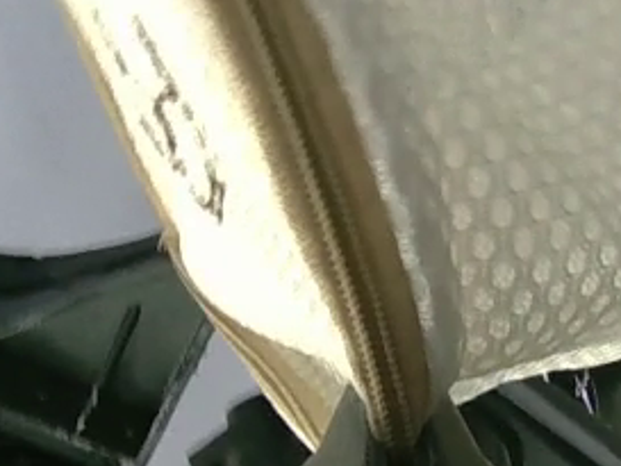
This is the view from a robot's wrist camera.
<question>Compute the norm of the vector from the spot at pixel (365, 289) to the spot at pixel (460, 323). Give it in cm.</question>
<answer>approximately 2 centimeters</answer>
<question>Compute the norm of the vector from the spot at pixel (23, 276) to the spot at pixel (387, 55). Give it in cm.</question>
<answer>approximately 21 centimeters</answer>
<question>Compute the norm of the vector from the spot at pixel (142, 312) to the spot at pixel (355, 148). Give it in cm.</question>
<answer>approximately 19 centimeters</answer>
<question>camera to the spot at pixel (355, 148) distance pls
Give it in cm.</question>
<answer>approximately 10 centimeters</answer>
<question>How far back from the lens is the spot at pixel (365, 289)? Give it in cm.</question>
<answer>approximately 10 centimeters</answer>
